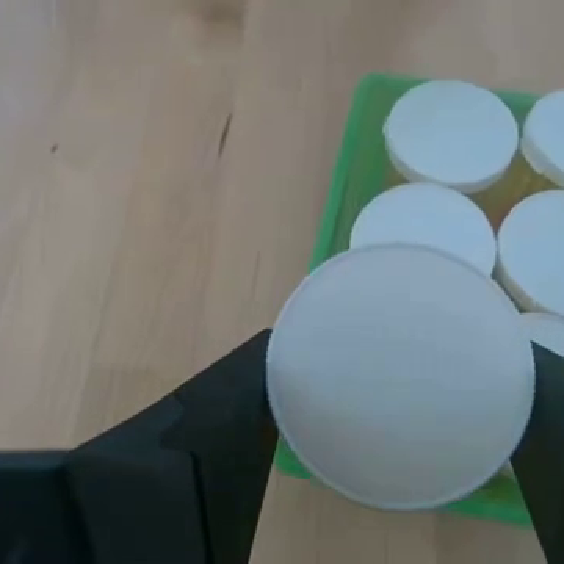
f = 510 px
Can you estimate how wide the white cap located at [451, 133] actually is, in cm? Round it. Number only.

4

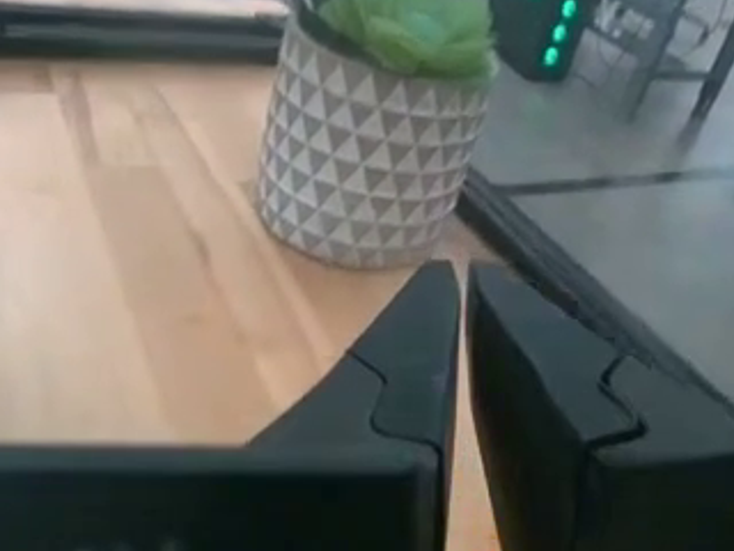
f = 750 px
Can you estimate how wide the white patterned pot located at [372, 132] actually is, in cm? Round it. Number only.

12

